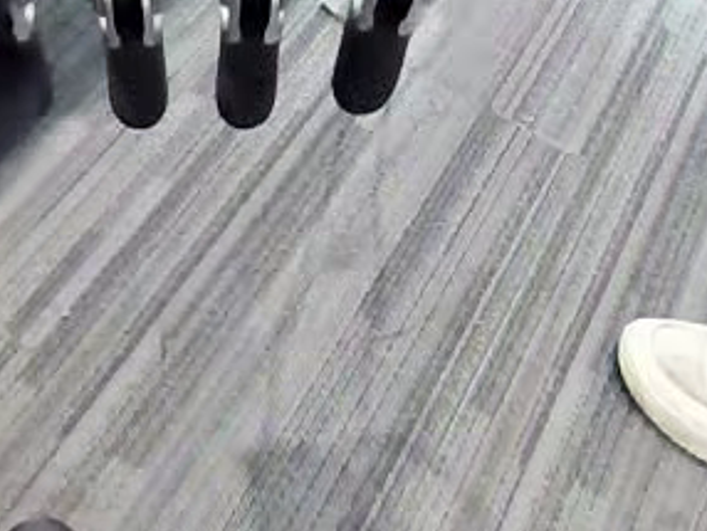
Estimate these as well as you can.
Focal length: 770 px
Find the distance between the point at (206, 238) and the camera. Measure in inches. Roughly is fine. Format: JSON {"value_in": 25}
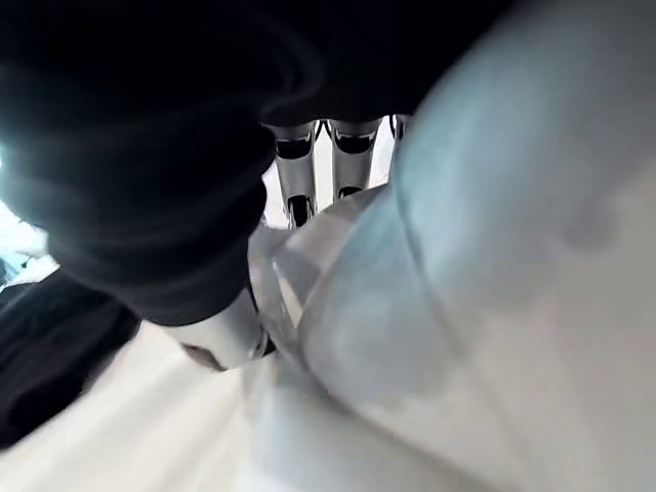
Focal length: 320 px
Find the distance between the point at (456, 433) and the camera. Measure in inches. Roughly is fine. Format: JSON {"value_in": 4}
